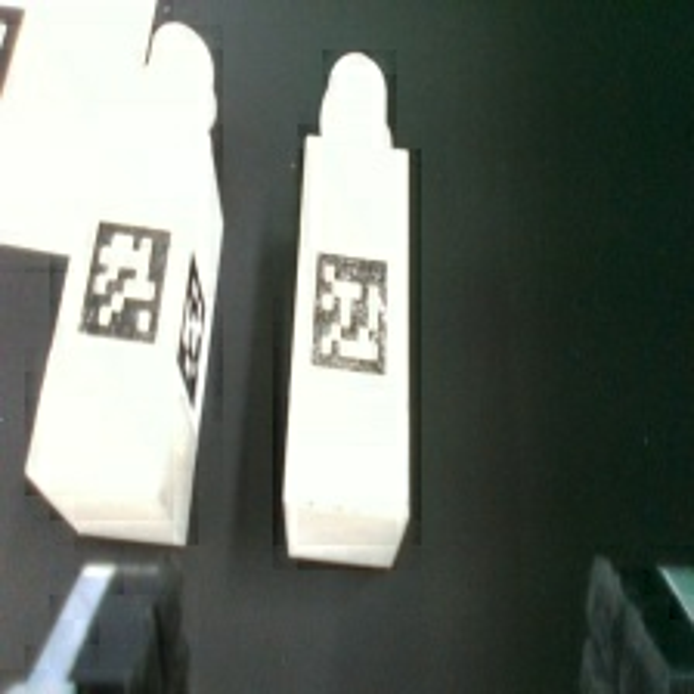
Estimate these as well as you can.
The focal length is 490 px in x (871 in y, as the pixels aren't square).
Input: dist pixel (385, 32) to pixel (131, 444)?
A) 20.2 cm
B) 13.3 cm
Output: B
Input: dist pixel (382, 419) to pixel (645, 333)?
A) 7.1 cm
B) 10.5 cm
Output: B
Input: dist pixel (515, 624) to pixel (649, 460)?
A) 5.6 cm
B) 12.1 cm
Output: A
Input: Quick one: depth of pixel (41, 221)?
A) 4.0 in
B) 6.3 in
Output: B
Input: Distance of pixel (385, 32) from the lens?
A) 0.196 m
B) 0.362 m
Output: A
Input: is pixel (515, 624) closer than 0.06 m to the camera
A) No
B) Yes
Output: A
